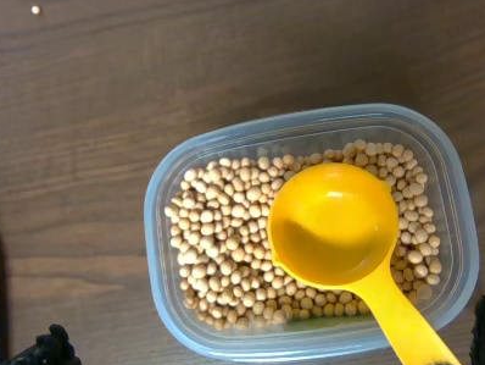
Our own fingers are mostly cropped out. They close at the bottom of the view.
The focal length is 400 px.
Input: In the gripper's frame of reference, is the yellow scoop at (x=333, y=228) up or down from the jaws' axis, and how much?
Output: down: 2.4 cm
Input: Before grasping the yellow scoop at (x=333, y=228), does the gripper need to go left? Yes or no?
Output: no
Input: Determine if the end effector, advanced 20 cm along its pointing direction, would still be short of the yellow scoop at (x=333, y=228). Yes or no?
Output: no
